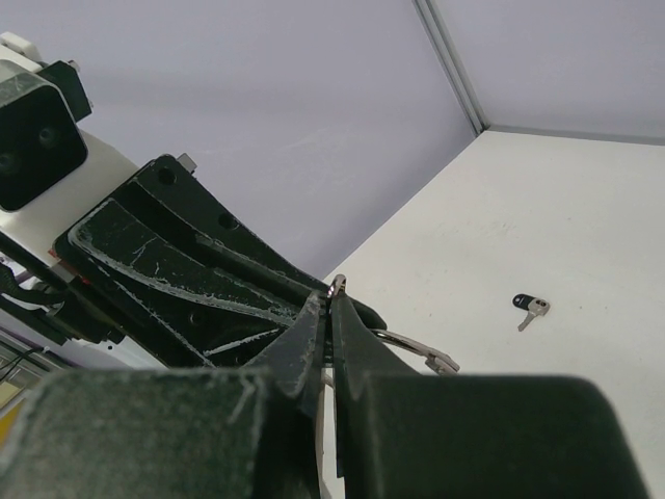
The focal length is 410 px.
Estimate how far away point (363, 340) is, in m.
0.097
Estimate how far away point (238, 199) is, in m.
0.807
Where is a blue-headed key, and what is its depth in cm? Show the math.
Location: (529, 306)
Edges: (517, 294), (534, 317)
Apparent size = √((534 - 517)² + (317 - 294)²) = 29 px
Physical size ≈ 4.1 cm
Depth = focal length × physical size / apparent size = 410 × 4.1 / 29 = 58.0 cm
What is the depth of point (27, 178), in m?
0.160
